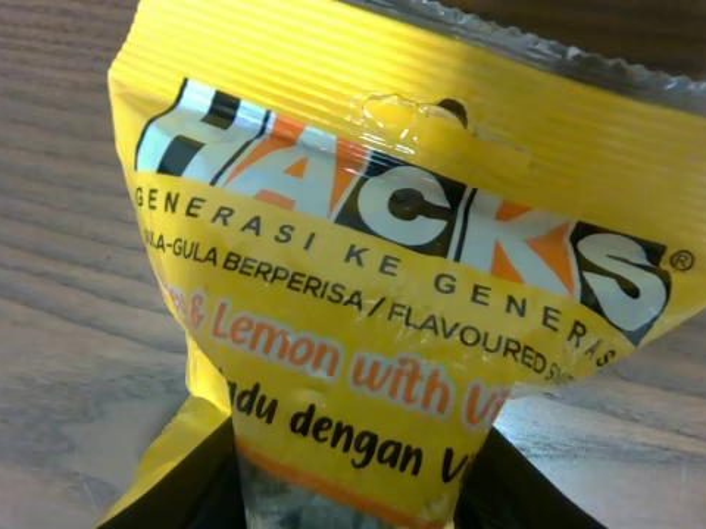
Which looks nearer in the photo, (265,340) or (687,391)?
(265,340)

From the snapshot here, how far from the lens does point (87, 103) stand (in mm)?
115

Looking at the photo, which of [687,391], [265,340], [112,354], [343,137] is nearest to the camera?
[265,340]

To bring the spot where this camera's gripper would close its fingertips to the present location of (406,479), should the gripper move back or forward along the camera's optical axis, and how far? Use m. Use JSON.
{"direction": "back", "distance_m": 0.031}

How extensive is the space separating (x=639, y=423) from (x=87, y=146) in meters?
0.149

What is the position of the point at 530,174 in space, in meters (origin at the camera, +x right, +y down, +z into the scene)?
(0.033, -0.017, 0.089)

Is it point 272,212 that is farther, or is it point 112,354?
point 112,354

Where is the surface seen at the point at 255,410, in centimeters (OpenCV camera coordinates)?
(-1.4, 2.0, 6.6)

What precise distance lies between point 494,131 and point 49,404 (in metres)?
0.139

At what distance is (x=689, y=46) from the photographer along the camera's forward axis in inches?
3.70

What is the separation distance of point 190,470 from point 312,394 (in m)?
0.022

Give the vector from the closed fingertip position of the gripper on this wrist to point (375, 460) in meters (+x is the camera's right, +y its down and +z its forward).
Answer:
(0.004, -0.007, -0.031)

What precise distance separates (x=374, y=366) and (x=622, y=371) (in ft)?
0.248

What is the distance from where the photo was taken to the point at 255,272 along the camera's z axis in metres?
0.069

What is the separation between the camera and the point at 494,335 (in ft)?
0.222

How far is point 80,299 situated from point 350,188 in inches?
3.53

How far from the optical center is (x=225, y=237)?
2.79 inches

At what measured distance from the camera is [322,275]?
0.069 meters

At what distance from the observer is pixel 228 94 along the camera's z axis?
88mm

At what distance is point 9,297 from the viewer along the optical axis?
0.427 feet

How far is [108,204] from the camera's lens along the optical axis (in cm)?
12.0

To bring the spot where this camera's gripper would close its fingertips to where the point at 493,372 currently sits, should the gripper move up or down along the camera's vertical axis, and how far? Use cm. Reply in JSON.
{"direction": "up", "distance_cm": 1.9}

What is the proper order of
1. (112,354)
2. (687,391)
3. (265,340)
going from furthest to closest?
(112,354), (687,391), (265,340)

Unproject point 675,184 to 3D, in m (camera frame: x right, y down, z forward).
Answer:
(0.060, -0.015, 0.088)

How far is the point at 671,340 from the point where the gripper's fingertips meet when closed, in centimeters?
7.6

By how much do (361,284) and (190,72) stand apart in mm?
54

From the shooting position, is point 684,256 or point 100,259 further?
point 100,259
